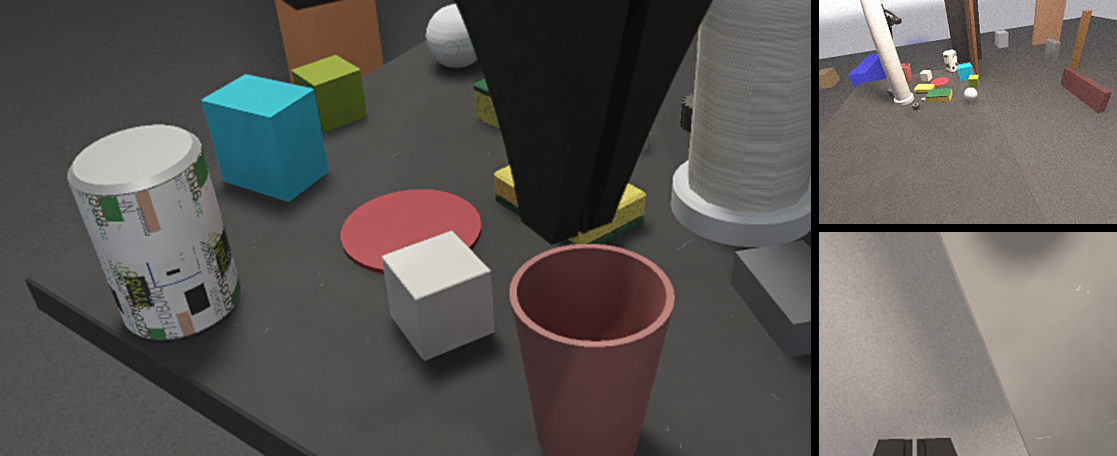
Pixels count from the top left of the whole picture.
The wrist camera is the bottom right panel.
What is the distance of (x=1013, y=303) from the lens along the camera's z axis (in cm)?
30.6

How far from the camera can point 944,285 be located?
1.107 meters

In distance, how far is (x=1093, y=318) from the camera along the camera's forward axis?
12.41 inches

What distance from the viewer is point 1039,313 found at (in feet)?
1.019

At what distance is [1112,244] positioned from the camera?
0.962ft

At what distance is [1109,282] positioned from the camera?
11.98 inches
